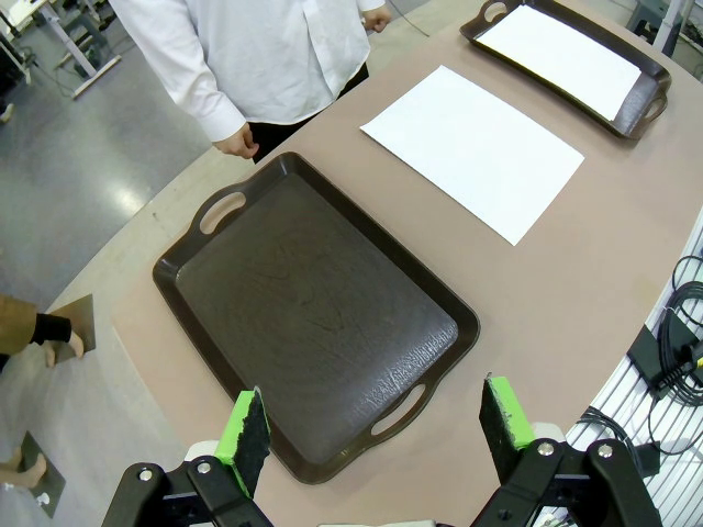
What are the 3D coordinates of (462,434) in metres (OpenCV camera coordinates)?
(0.135, 0.198, 0.435)

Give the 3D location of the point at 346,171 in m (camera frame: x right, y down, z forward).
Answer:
(-0.005, -0.146, 0.588)

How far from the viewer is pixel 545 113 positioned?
1.905 feet

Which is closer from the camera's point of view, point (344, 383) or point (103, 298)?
point (344, 383)

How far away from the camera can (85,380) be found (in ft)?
4.754

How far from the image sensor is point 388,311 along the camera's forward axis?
1.640ft

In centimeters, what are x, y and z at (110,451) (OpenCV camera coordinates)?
(-99.7, 76.3, 132.0)

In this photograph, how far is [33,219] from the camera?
189.5 cm

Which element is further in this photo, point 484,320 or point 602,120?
point 602,120

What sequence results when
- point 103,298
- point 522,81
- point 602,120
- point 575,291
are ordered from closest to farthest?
1. point 575,291
2. point 602,120
3. point 522,81
4. point 103,298

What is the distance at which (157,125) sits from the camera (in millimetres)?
1960

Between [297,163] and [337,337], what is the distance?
0.268 m

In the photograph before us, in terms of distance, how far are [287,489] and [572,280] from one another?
46.1cm

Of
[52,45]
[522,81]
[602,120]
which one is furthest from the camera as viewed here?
[52,45]

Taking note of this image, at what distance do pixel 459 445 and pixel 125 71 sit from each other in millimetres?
2981

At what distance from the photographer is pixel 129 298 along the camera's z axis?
57.0 centimetres

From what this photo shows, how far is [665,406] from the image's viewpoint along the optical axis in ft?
1.671

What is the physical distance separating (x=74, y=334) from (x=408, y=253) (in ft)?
5.435

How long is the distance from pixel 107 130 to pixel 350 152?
86.61 inches

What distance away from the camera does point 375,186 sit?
0.572 m

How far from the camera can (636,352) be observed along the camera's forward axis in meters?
0.548

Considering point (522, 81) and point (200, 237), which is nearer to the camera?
point (200, 237)

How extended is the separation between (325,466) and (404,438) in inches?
3.96
